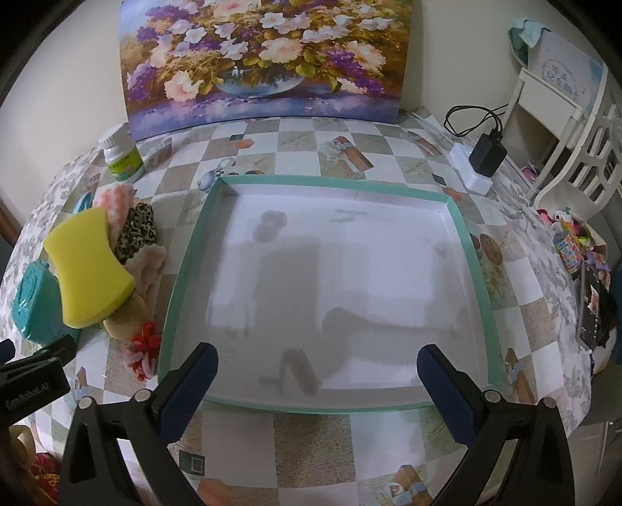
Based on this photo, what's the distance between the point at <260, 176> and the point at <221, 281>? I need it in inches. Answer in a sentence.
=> The point at <260, 176> and the point at <221, 281> sit about 5.1 inches from each other.
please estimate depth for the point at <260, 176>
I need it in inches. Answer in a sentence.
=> The distance between the camera and the point at <260, 176> comes out to 10.1 inches.
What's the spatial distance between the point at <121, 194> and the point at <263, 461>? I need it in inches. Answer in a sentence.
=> The Euclidean distance from the point at <121, 194> to the point at <263, 461> measures 11.6 inches.
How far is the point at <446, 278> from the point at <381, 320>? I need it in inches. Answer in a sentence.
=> The estimated distance from the point at <381, 320> to the point at <446, 278> is 3.8 inches.
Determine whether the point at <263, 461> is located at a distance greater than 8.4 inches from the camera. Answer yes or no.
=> No.
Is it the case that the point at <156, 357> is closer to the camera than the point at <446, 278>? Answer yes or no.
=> Yes.
